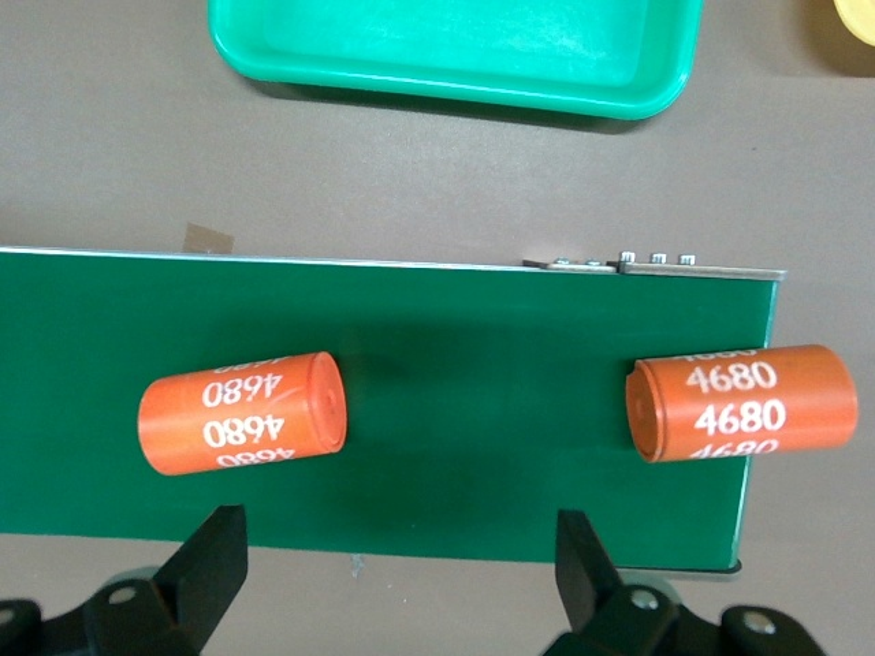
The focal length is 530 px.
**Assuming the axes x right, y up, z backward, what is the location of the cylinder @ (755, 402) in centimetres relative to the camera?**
(12.8, -2.9, -21.3)

